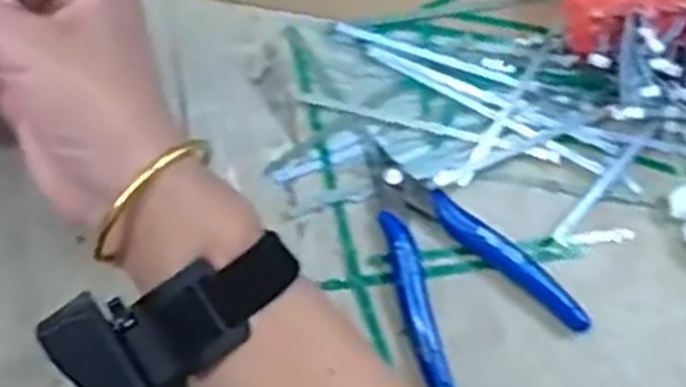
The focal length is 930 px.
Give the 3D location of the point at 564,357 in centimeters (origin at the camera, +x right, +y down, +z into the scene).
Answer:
(9.9, 7.4, 43.6)

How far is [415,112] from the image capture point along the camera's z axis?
0.462 meters

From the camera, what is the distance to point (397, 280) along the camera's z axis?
1.407 ft

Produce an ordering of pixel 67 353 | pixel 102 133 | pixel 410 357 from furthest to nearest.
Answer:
pixel 410 357, pixel 67 353, pixel 102 133

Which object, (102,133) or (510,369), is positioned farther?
(510,369)

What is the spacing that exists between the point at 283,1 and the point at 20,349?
0.222m

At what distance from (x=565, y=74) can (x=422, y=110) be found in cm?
7.5

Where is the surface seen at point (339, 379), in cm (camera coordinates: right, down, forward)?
(-0.2, 6.9, 34.8)

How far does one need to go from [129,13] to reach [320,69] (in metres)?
0.119

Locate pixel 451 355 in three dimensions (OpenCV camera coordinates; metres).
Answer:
(0.048, 0.073, 0.429)

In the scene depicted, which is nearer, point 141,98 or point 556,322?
point 141,98

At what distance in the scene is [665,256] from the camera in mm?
457

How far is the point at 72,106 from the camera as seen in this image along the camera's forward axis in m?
0.331

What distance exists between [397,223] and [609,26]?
0.134m

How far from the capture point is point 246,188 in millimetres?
439

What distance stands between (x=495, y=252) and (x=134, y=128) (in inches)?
7.42

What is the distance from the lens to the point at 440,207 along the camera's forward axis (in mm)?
444

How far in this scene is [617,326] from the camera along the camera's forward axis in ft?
1.450

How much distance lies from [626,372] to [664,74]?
13.5 centimetres

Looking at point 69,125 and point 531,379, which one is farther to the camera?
point 531,379

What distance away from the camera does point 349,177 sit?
1.466 feet

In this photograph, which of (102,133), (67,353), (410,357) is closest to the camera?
(102,133)

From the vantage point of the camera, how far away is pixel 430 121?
0.463 meters
